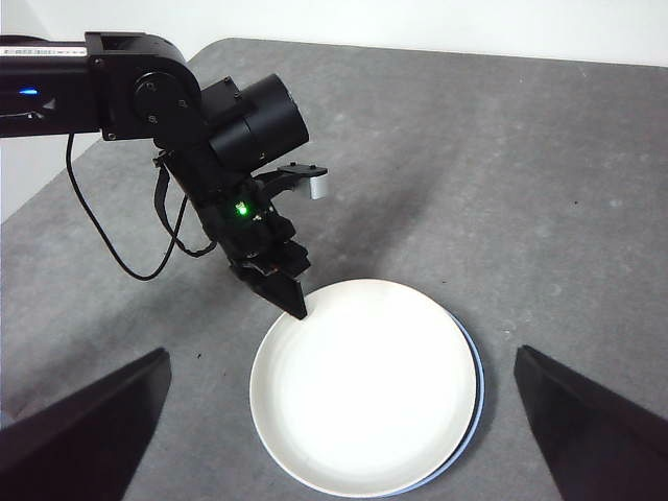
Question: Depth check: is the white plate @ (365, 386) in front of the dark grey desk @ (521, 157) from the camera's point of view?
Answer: Yes

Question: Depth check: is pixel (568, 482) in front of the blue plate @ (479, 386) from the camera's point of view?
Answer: Yes

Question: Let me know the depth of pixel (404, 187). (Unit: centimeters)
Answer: 61.1

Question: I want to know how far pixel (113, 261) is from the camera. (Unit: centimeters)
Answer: 64.1

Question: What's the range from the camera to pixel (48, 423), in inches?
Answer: 3.3

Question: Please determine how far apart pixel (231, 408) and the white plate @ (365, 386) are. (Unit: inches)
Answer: 5.4

